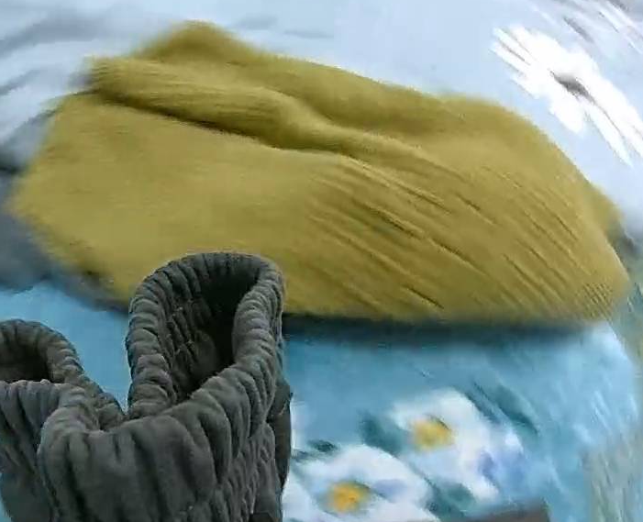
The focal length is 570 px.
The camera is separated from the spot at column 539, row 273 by 40 centimetres.
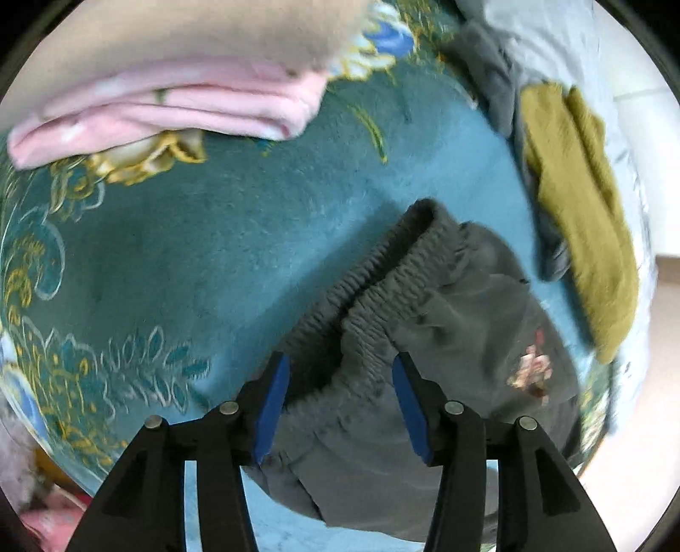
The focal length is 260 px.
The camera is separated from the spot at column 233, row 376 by 17 centimetres.
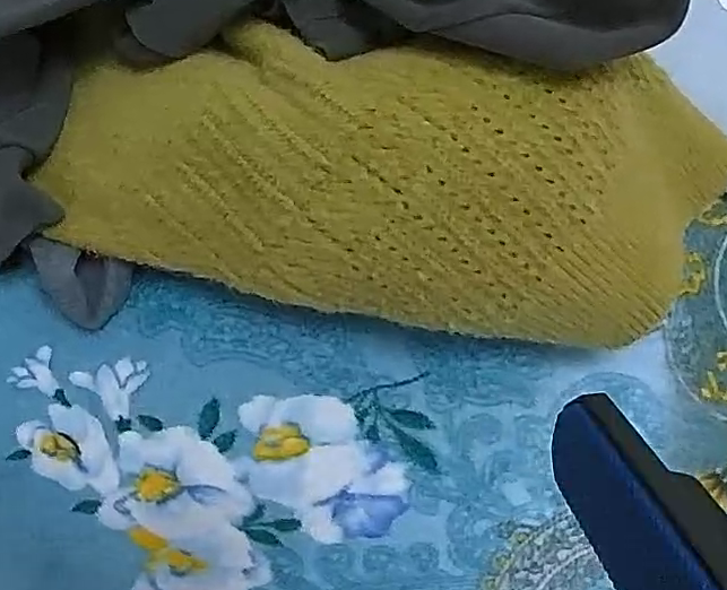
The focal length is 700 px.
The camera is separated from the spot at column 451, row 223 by 33 centimetres.
